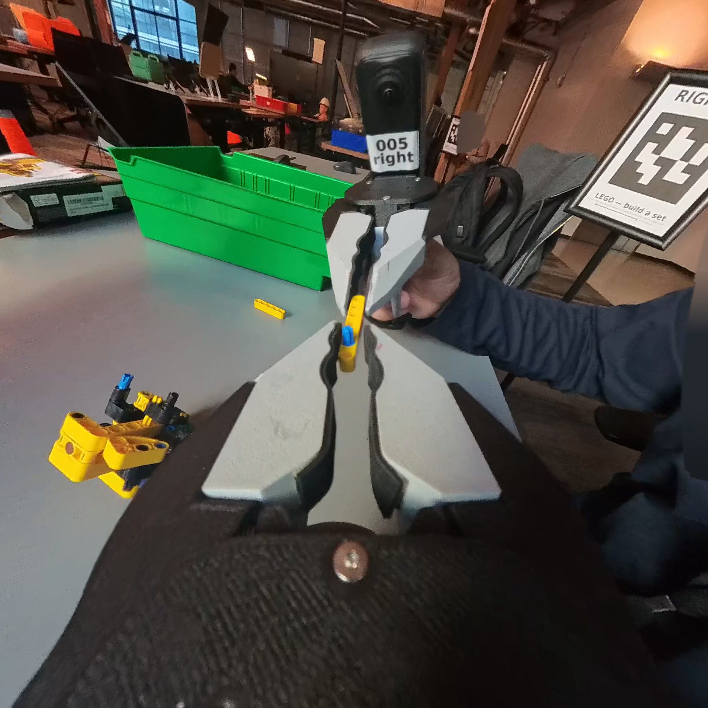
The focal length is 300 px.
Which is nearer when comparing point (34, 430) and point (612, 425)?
point (34, 430)

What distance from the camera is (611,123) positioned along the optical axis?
164.53 inches

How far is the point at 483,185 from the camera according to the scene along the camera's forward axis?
97.2 cm

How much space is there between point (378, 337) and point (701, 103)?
1.02 meters

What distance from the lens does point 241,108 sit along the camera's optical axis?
2902mm

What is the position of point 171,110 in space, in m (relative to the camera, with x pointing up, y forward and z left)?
(1.759, 2.148, 1.319)

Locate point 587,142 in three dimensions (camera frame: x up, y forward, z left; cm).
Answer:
(309.4, 433.8, -341.7)

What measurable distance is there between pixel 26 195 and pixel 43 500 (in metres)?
0.39

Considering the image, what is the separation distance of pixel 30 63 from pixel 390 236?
601.9 centimetres

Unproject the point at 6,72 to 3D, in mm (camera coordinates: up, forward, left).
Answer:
(1176, 1239, 1448)

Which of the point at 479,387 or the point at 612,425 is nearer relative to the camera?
the point at 479,387

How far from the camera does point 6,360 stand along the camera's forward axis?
0.708ft

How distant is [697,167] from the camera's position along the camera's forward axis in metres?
0.63

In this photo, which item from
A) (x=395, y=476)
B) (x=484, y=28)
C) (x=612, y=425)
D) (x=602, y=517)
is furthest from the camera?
(x=484, y=28)

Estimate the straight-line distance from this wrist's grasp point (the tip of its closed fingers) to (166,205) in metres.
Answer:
0.36

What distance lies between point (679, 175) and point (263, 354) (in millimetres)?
967

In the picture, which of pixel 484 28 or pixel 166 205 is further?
pixel 484 28

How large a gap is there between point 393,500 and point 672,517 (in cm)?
30.4

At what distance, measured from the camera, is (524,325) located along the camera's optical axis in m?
0.33

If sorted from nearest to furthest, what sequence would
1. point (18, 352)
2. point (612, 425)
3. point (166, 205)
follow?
1. point (18, 352)
2. point (166, 205)
3. point (612, 425)

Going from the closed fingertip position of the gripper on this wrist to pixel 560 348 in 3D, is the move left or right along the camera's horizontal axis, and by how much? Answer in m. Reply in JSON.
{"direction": "right", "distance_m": 0.222}

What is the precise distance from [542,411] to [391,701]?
176.3 centimetres

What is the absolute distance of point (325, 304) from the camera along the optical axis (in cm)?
37.3

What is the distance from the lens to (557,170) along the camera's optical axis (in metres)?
0.90

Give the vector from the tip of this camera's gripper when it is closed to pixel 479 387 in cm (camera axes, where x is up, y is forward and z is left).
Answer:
(-4.9, 14.9, -12.7)

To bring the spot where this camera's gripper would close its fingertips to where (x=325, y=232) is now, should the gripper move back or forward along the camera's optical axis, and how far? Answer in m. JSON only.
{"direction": "forward", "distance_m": 0.053}

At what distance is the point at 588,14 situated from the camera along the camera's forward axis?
14.338 ft
